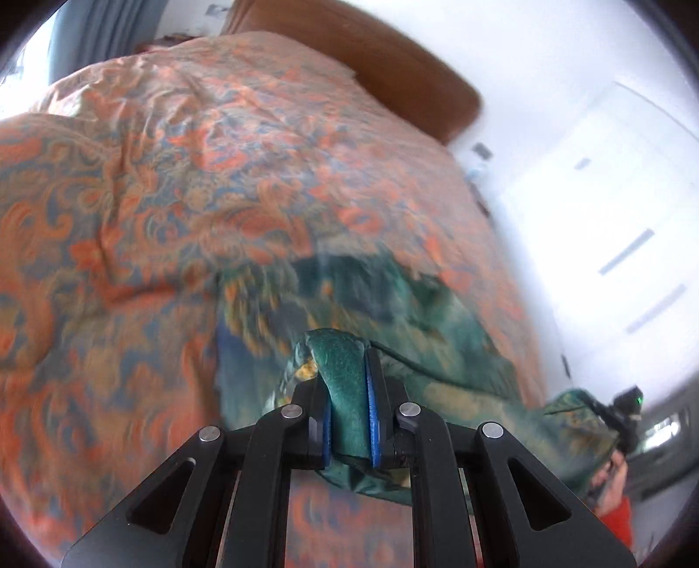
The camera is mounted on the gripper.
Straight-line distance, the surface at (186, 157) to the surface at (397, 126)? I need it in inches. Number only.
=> 48.8
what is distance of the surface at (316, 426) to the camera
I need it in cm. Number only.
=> 7.5
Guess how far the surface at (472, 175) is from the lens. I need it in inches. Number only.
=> 75.7
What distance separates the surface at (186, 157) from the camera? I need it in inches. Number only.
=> 14.3
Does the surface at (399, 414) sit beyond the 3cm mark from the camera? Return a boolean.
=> true
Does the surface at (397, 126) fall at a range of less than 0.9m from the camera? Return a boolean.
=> false
